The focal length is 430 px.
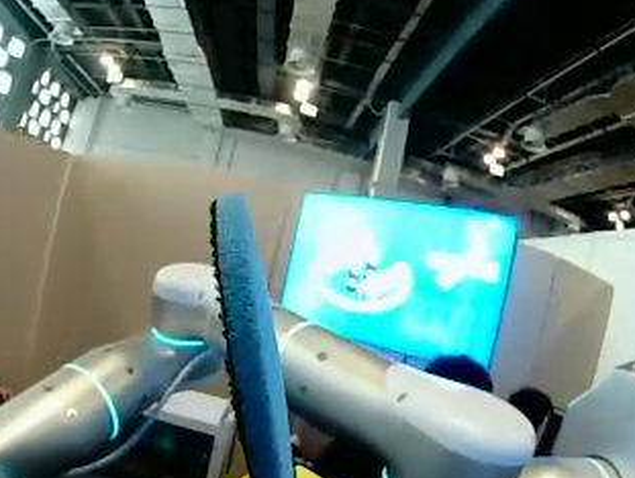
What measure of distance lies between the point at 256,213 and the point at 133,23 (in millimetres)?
4649

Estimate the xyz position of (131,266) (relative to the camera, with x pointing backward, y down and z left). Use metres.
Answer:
(-2.381, 0.141, 1.092)

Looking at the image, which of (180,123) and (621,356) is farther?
(180,123)

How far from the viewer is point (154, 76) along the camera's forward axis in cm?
666.0

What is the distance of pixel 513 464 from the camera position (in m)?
0.297

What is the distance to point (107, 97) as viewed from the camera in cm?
710.4

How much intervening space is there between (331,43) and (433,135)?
2209mm

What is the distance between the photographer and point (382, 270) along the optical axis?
1860 mm

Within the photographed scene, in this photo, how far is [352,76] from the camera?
6.159 m

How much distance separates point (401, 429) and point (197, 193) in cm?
226.5

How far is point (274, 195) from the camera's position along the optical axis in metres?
2.401

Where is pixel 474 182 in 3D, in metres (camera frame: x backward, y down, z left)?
(-7.127, -1.028, -2.716)

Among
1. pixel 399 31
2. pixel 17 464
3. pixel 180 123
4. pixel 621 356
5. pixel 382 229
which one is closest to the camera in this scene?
pixel 17 464

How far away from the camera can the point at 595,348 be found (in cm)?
243.6

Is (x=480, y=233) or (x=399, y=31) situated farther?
(x=399, y=31)

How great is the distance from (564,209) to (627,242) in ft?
15.787

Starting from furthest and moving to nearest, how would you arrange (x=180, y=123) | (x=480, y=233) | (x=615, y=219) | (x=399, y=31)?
(x=180, y=123)
(x=615, y=219)
(x=399, y=31)
(x=480, y=233)

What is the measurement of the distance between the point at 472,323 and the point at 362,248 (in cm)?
60.2

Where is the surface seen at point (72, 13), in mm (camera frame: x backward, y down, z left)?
(-4662, -3260, 3217)

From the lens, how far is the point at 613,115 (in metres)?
4.367

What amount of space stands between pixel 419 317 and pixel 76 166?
2.265m

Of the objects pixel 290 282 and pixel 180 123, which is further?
pixel 180 123

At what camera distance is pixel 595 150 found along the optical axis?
17.506 feet
